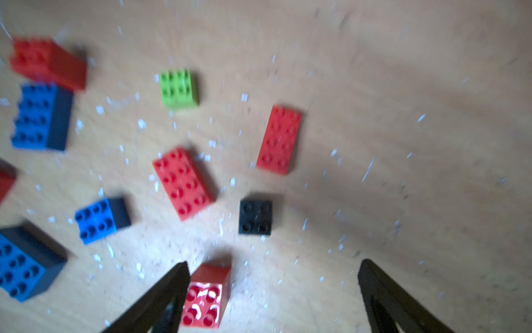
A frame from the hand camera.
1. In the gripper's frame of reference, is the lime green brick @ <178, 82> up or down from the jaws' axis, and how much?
7.3 centimetres up.
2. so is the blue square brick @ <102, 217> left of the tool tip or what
Yes.
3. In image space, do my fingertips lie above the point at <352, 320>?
Yes.
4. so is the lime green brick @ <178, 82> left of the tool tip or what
Yes.
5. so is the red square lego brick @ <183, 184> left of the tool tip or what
Yes.
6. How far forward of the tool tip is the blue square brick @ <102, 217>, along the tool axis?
About 7.0 centimetres.
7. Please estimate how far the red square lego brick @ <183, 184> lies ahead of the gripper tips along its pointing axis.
About 8.9 centimetres.
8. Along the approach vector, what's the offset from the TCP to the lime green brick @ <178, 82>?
About 14.3 centimetres.
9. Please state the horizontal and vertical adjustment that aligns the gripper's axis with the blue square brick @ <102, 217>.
15.6 centimetres to the left, then 3.0 centimetres down.
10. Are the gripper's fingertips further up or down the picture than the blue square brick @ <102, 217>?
Down.
